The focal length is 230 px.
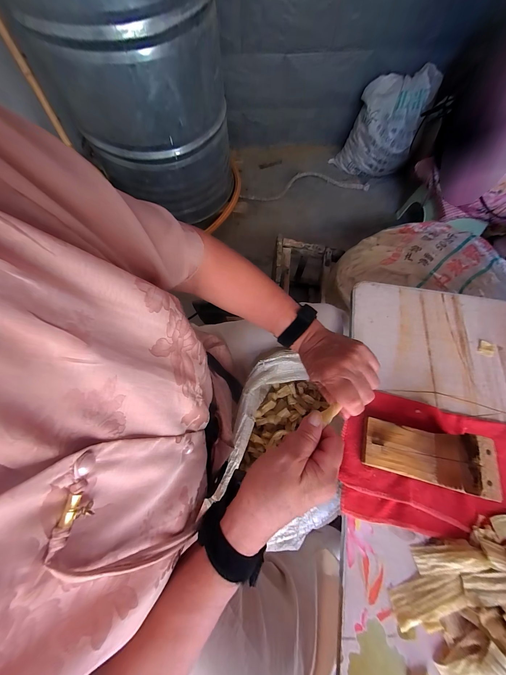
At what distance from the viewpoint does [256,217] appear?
1160 millimetres

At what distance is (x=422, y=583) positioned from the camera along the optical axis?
26.2 cm

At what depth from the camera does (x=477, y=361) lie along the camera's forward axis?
0.365m

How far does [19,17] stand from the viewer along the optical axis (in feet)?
1.826

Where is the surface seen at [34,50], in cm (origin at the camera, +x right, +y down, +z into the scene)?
(-56.1, -73.7, 59.9)

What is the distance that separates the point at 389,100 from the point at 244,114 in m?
0.688

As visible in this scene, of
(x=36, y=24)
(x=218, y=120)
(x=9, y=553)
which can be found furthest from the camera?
(x=218, y=120)

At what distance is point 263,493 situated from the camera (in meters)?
0.194

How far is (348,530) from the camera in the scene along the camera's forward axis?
28.7 centimetres

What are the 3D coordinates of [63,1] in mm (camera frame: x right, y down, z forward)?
(-405, -718, 499)

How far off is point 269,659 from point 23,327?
18.34 inches

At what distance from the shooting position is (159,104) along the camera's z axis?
0.673 m

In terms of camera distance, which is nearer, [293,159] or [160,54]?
[160,54]

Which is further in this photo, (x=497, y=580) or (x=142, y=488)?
(x=497, y=580)

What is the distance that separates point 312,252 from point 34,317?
0.772 meters

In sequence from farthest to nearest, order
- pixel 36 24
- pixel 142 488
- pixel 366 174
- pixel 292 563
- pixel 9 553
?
pixel 366 174 → pixel 36 24 → pixel 292 563 → pixel 142 488 → pixel 9 553

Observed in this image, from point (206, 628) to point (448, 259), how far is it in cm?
77.9

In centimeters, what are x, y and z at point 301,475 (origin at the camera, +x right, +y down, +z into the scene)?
(4.2, 12.0, 20.2)

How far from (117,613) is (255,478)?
0.395 ft

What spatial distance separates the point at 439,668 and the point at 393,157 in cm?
150.8

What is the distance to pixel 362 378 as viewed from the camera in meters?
0.276

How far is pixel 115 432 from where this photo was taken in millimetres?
164

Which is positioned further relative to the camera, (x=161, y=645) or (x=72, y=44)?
(x=72, y=44)
